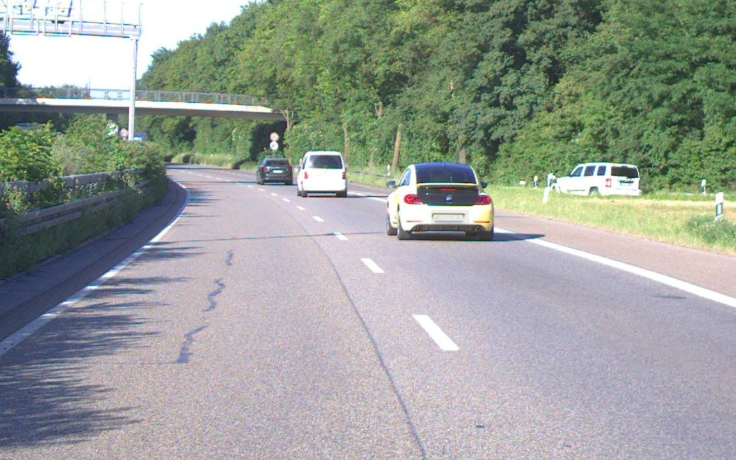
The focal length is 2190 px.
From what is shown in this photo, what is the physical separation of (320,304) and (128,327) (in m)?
3.80

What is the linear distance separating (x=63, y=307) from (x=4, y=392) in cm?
795

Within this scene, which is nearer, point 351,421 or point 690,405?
point 351,421

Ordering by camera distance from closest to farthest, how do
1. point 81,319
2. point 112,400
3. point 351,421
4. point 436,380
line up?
point 351,421
point 112,400
point 436,380
point 81,319

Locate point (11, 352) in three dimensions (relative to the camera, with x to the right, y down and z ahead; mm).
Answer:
(-2771, 951, 17015)

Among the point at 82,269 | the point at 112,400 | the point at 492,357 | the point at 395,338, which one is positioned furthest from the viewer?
the point at 82,269

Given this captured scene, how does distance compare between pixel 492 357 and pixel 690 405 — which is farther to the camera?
pixel 492 357

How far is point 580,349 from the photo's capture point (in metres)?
18.0

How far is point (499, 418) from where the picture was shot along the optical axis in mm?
13029

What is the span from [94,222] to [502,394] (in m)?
24.1

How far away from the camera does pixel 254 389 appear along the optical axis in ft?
47.6

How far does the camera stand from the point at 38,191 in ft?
96.0

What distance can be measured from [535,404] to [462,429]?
1426 mm

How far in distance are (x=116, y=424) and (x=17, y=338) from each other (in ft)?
19.9

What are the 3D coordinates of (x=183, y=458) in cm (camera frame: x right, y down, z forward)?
(-95, 117, 1131)

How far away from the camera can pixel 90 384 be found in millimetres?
14840

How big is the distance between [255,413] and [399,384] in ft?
6.55

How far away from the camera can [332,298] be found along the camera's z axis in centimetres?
2414

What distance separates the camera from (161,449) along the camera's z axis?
11578mm

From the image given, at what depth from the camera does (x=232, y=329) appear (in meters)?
19.6

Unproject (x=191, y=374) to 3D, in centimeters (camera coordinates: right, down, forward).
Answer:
(-124, 101, 1546)

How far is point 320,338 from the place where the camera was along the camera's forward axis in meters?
18.9

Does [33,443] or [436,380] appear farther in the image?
[436,380]
